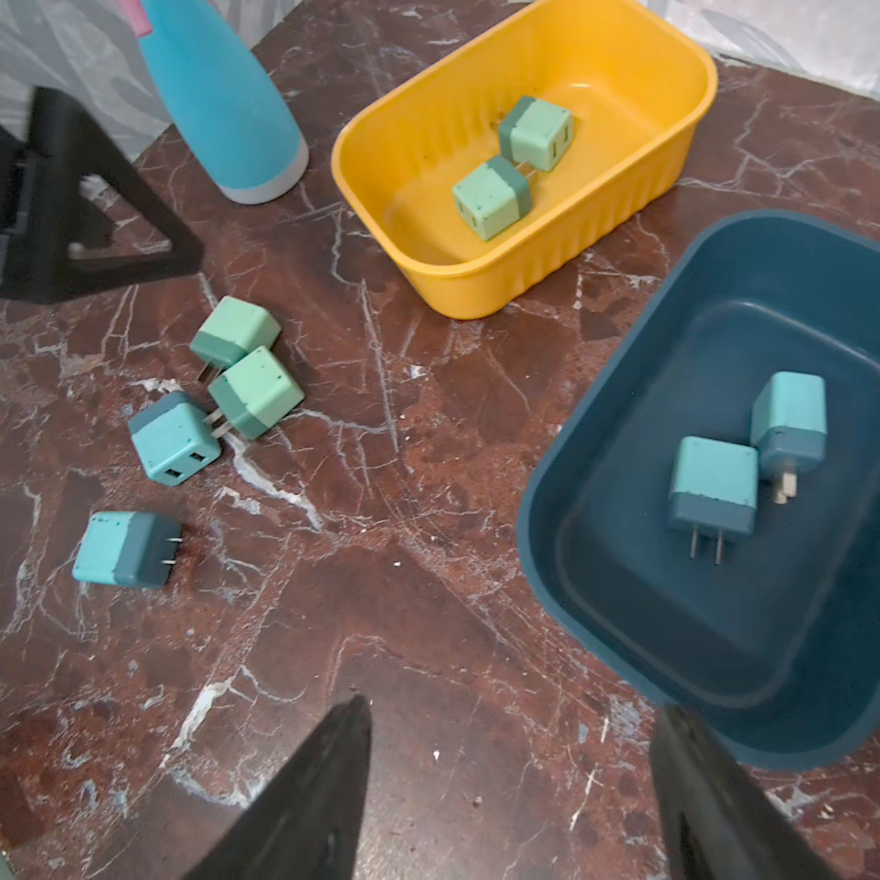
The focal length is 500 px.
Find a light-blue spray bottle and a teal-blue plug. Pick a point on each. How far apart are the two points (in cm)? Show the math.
Light-blue spray bottle: pixel (232, 117), depth ≈ 36.5 cm
Teal-blue plug: pixel (785, 432), depth ≈ 25.4 cm
Difference in the image plane ≈ 40.8 cm
Depth difference = 36.5 − 25.4 = 11.1 cm
Total distance = √(difference in the image plane² + depth difference²) = √(40.8² + 11.1²) = 42.3 cm
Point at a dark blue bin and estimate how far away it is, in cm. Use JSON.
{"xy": [775, 639], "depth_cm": 25.7}
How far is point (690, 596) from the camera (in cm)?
27.0
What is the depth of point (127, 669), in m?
0.297
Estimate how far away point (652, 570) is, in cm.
27.7
